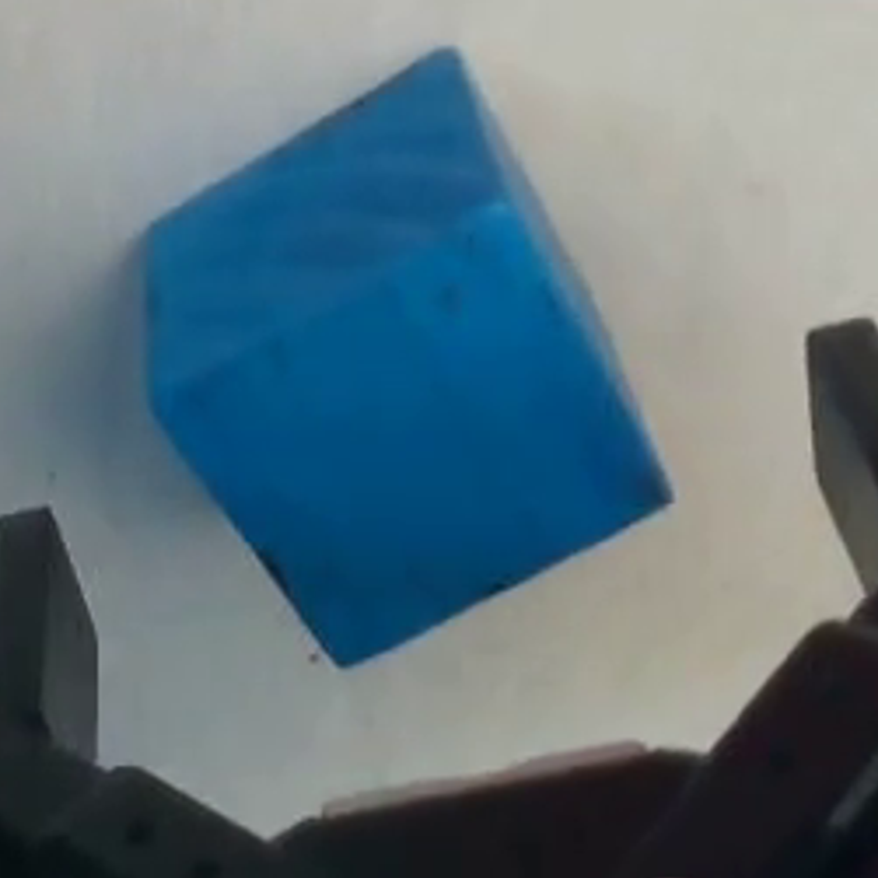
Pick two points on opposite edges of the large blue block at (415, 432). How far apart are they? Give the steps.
Physical size ≈ 6.6 cm
Opposite edges: (265, 158), (500, 588)
Size in the image = sqrt((500 - 265)^2 + (588 - 158)^2) = 490 px
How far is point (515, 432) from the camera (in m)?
0.263
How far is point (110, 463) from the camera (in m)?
0.322
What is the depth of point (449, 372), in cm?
25.8
